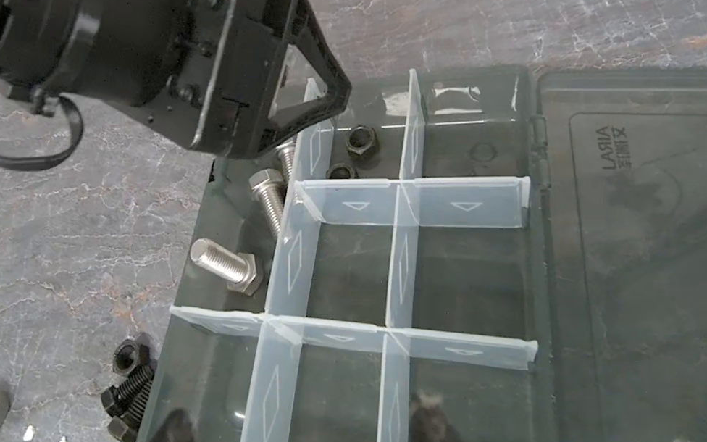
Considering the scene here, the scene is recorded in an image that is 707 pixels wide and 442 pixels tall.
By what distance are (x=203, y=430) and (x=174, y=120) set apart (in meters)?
0.205

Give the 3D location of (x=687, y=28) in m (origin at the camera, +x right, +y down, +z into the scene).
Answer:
(0.204, -0.113, 0.322)

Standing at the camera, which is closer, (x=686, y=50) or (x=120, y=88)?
(x=120, y=88)

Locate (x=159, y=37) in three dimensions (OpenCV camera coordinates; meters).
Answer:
(-0.065, -0.057, 0.151)

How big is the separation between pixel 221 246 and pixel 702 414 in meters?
0.258

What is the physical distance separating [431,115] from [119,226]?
0.255 m

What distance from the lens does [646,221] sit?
284 mm

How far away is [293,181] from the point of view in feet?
0.937

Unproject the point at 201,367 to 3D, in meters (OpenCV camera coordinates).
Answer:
(-0.096, 0.083, 0.305)

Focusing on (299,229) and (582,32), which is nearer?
(299,229)

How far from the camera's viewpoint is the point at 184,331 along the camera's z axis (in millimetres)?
287

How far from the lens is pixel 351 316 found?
0.993 ft

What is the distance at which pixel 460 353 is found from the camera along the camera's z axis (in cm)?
25.4

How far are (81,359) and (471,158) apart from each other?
29.9 cm

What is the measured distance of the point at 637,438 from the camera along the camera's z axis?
252 millimetres

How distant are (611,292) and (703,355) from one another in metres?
0.042

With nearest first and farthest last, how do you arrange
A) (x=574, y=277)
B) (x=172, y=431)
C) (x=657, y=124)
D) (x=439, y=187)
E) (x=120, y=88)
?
(x=172, y=431)
(x=120, y=88)
(x=439, y=187)
(x=574, y=277)
(x=657, y=124)

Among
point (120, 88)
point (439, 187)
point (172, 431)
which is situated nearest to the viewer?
point (172, 431)

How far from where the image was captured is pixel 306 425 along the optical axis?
28.5cm

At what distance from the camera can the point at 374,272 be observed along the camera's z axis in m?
0.309

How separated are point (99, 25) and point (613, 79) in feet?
0.986

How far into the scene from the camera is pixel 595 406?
0.259 m

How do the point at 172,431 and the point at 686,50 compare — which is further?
the point at 686,50
